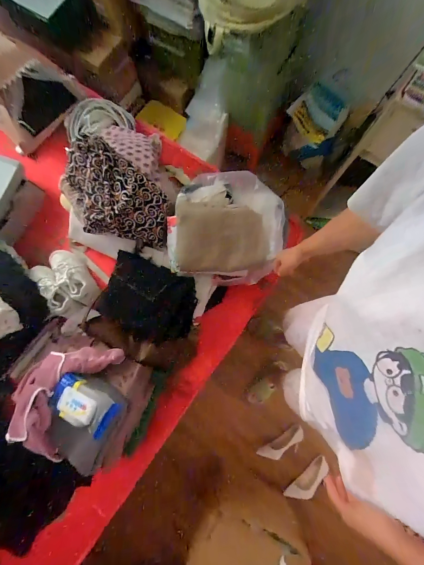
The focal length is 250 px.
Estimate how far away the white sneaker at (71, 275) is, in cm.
94.4
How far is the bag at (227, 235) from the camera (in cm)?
81.0
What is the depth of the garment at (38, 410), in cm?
68.4
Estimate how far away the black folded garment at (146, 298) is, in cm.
84.0
